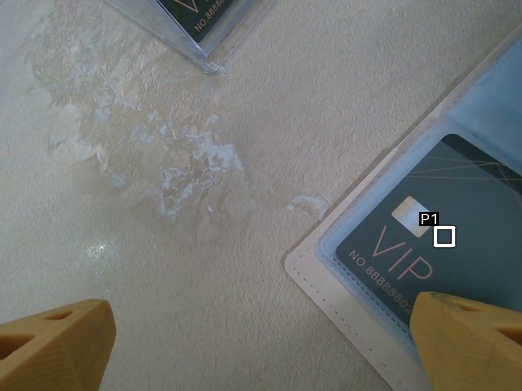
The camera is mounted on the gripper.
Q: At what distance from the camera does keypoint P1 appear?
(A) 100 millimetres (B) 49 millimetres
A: A
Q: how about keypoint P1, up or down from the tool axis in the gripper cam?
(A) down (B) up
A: B
